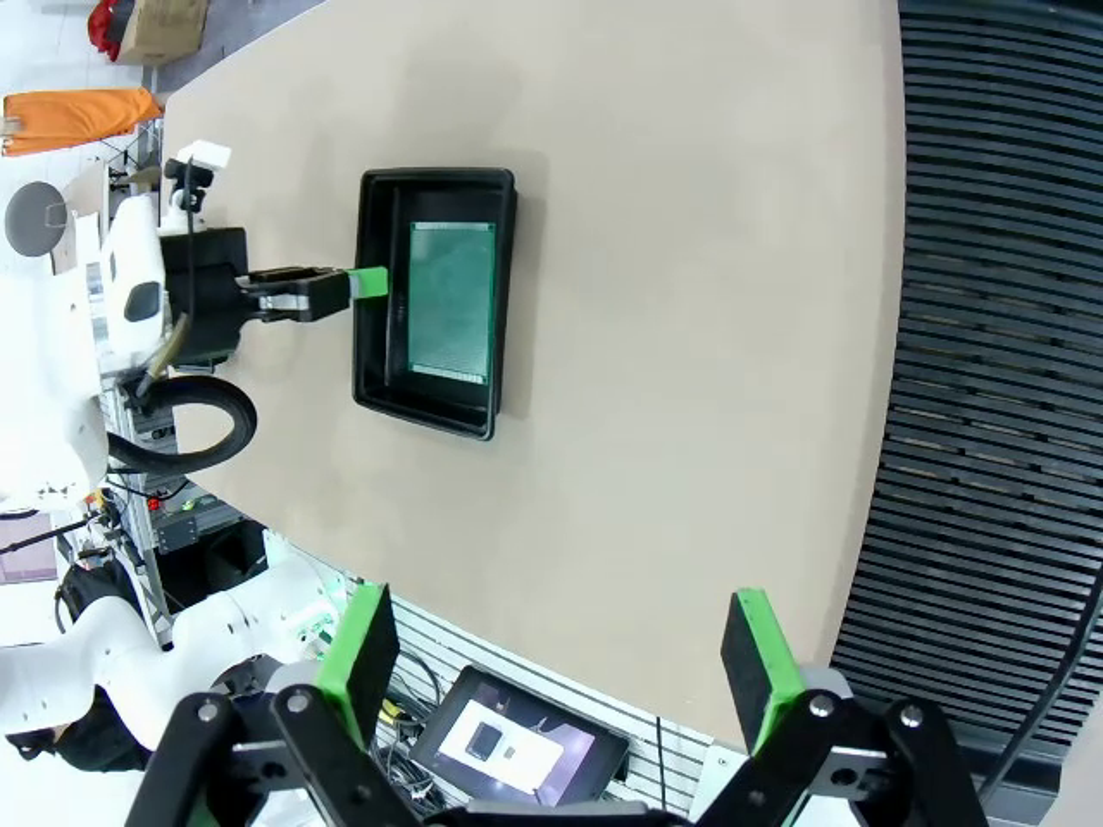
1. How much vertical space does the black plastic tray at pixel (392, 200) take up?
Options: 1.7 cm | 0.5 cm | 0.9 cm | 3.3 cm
3.3 cm
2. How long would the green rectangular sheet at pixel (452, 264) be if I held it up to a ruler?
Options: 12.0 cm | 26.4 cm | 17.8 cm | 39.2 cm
12.0 cm
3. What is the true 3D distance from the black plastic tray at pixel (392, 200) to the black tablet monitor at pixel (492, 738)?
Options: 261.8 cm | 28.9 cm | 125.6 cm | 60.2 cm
60.2 cm
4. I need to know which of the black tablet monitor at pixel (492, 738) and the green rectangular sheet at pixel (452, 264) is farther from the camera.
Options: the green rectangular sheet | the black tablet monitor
the black tablet monitor
